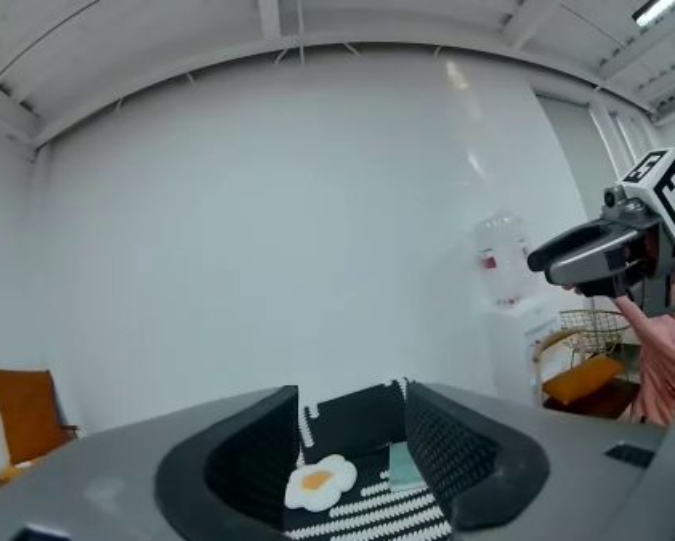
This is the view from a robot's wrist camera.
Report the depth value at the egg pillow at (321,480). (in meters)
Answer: 0.81 m
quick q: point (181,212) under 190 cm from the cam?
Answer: yes
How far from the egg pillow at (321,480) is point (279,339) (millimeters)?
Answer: 656 mm
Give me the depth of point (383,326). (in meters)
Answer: 1.19 m
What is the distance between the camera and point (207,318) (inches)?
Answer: 44 in
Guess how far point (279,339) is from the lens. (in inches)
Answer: 45 in
